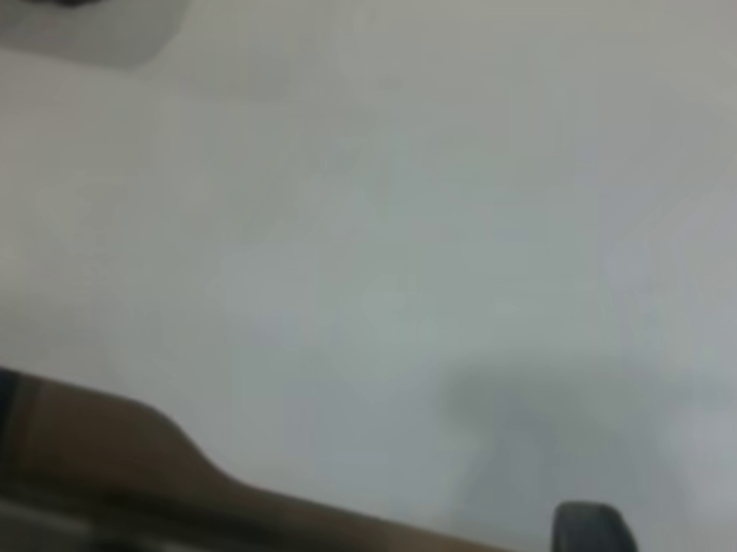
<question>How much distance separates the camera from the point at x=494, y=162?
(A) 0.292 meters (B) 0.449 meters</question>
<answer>B</answer>
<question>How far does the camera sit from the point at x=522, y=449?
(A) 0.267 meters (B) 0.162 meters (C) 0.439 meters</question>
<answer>C</answer>
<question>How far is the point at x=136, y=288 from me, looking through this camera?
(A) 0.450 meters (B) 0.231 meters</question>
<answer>A</answer>
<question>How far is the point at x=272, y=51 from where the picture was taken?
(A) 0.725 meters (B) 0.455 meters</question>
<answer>B</answer>
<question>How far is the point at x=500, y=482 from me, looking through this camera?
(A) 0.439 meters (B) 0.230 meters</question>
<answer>A</answer>
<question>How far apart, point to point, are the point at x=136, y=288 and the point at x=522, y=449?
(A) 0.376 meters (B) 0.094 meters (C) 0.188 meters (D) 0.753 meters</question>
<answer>C</answer>
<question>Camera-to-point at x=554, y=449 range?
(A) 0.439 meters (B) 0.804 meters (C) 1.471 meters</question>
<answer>A</answer>
